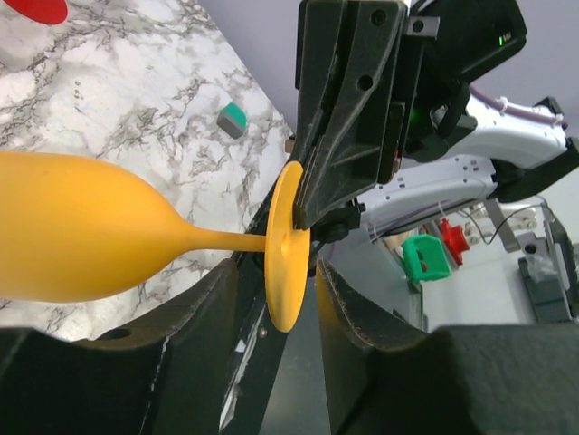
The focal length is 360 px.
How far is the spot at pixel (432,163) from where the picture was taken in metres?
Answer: 0.504 m
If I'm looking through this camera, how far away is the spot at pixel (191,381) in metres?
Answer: 0.079 m
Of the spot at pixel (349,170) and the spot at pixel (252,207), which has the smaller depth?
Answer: the spot at pixel (349,170)
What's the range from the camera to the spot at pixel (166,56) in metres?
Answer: 0.532 m
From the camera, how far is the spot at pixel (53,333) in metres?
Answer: 0.294 m
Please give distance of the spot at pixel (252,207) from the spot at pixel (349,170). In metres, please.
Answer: 0.368 m
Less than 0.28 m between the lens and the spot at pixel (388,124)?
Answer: yep
